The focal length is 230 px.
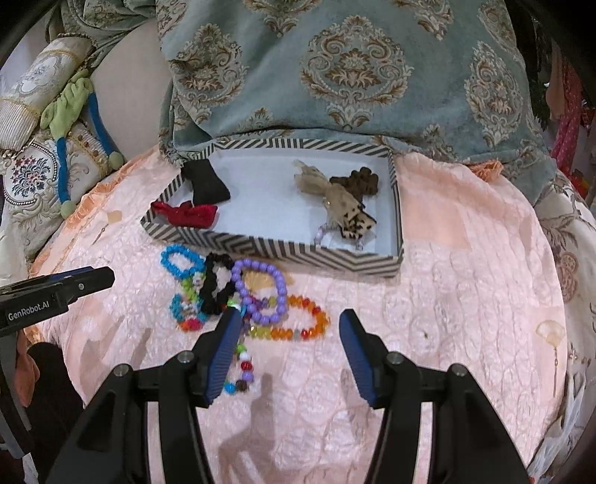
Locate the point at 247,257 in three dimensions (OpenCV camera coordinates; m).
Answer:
(-0.045, 0.004, 0.251)

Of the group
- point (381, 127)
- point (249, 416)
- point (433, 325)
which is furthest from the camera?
point (381, 127)

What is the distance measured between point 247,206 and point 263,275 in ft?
0.392

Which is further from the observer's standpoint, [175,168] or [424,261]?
[175,168]

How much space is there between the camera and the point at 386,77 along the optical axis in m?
0.287

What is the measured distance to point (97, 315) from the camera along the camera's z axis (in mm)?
210

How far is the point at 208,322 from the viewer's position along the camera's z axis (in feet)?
0.668

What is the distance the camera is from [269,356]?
0.174 meters

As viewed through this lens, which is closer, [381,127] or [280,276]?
[280,276]

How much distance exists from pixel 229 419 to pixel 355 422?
95 mm

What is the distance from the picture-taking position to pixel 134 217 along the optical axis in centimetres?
34.4

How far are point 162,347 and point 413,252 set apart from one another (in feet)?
0.925

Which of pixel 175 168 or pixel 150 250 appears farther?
pixel 175 168

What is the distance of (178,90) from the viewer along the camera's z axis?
0.349m

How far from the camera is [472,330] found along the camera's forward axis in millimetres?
152

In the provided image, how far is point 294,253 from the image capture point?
222 mm

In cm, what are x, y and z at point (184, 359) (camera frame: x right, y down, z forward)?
(-3.9, 4.0, 7.3)

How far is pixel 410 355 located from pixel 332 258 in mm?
113

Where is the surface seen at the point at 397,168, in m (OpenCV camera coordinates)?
(0.182, -0.143, 0.328)

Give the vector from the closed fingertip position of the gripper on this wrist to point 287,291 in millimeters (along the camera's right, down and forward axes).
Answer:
(-2, -3, 74)

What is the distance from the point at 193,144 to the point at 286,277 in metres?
0.429

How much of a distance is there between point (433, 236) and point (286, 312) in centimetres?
19.6

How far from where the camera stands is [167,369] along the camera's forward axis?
0.219 ft

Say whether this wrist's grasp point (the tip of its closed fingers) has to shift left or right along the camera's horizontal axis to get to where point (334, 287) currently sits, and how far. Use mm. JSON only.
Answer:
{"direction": "right", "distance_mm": 43}

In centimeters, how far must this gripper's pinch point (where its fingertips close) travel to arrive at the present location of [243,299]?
8.6

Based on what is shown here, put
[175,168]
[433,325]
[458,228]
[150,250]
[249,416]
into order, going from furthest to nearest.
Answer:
[175,168] → [150,250] → [458,228] → [433,325] → [249,416]

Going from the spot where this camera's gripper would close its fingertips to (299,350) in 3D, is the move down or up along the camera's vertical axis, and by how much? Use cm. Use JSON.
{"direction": "down", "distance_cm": 4.3}
